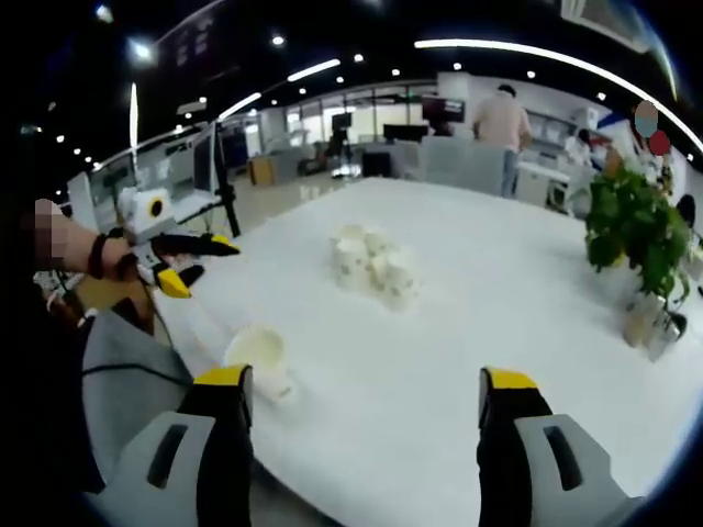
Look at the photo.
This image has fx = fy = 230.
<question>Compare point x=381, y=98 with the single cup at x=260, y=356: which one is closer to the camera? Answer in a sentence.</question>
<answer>That's the single cup at x=260, y=356.</answer>
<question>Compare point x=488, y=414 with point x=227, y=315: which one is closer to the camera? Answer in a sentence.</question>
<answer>That's point x=488, y=414.</answer>
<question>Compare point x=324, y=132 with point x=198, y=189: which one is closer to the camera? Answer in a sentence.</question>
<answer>That's point x=198, y=189.</answer>
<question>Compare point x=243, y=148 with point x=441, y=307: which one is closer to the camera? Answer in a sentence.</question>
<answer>That's point x=441, y=307.</answer>
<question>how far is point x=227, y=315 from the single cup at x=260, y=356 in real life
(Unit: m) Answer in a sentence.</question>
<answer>The distance is about 0.218 meters.</answer>
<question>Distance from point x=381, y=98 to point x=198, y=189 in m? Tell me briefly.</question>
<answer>Looks like 5.605 meters.</answer>
